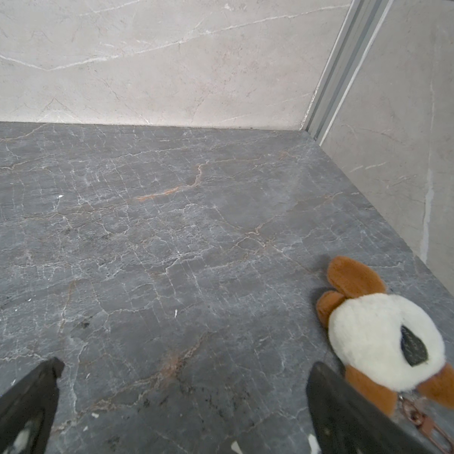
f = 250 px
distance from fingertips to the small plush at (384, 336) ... 6 in
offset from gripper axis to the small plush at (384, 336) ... right: 5 in and down: 2 in
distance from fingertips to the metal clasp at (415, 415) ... 7 in
